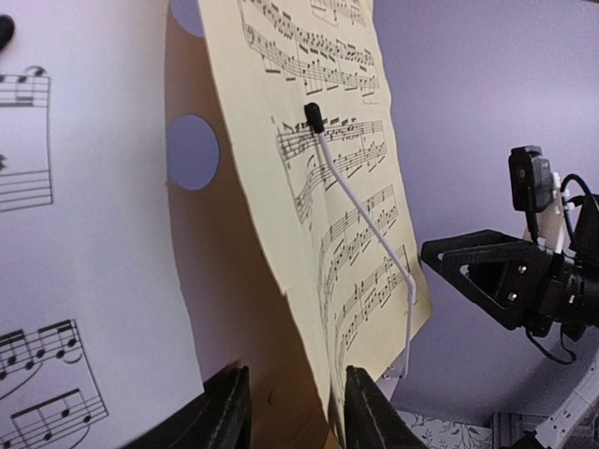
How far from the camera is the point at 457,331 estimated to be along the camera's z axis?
593 millimetres

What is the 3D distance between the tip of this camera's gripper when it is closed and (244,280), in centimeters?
3.7

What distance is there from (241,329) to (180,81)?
74mm

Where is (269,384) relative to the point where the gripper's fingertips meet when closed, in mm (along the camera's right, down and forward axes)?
(-10, 8, 12)

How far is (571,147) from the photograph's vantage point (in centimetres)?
42.6

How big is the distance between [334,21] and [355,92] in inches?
1.76

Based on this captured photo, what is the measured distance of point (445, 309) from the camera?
1.960ft

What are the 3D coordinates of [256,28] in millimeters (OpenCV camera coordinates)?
(-14, -70, 101)

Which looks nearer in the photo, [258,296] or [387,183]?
[258,296]

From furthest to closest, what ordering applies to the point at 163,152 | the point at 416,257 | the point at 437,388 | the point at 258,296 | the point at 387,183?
the point at 437,388, the point at 416,257, the point at 387,183, the point at 258,296, the point at 163,152

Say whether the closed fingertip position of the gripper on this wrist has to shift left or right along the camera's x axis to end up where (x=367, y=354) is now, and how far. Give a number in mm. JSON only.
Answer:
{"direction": "right", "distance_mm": 43}

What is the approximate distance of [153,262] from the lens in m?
0.07

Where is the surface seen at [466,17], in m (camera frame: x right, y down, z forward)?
(0.326, -0.390, 0.467)

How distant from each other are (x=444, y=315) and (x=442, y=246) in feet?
1.50

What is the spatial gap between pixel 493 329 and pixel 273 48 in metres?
0.68

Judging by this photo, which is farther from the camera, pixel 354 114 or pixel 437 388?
pixel 437 388

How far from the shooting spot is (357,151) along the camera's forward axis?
0.17 m

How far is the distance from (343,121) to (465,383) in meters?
0.72

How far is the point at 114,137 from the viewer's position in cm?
6.0

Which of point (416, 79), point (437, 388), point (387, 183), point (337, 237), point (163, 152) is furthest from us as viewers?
point (437, 388)

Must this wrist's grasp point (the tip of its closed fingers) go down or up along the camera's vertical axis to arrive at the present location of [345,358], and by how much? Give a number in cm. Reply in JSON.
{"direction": "down", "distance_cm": 2.5}

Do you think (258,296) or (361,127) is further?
(361,127)

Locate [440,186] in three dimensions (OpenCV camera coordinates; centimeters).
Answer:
(27.4, -6.4, 56.5)

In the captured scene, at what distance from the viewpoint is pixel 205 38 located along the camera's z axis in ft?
0.26

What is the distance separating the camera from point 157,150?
7.1cm

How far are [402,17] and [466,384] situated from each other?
0.81 metres

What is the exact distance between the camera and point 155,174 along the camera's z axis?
71 millimetres
